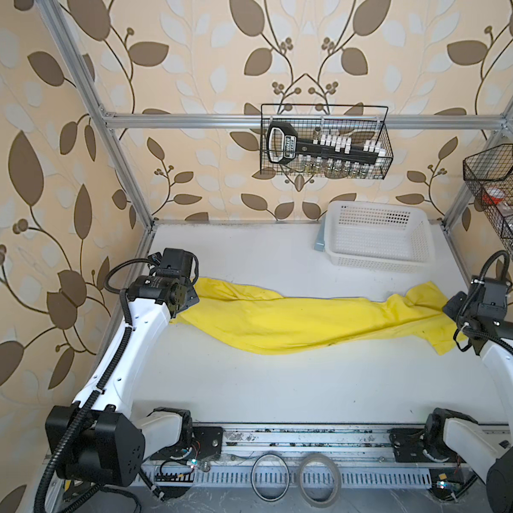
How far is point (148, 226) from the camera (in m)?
1.256
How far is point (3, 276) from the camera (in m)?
0.626
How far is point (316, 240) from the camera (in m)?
1.130
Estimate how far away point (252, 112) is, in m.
0.925
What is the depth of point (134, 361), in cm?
45.5
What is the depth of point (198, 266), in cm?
66.5
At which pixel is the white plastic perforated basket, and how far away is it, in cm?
(392, 239), 118.0 cm
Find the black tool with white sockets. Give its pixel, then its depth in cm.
(284, 146), 87.2 cm
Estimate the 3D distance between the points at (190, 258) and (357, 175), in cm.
53.5
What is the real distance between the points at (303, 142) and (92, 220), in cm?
64.7
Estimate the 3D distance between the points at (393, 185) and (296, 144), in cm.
46.2
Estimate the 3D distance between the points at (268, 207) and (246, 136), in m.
0.300
